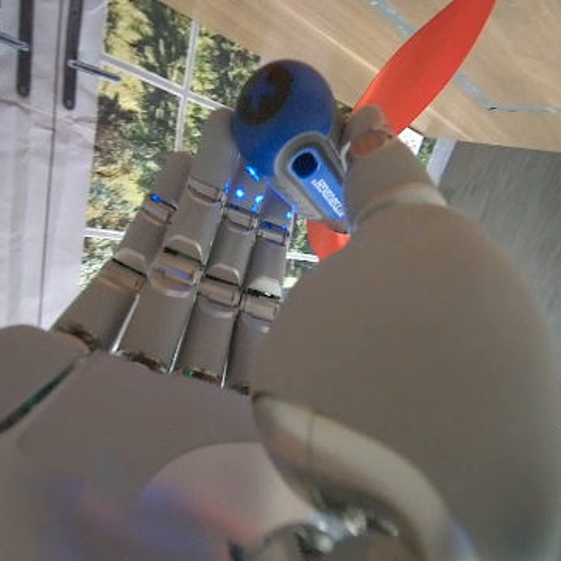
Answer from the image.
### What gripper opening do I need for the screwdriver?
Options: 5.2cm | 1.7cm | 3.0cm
3.0cm

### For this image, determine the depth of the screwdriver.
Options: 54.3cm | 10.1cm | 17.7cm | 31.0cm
10.1cm

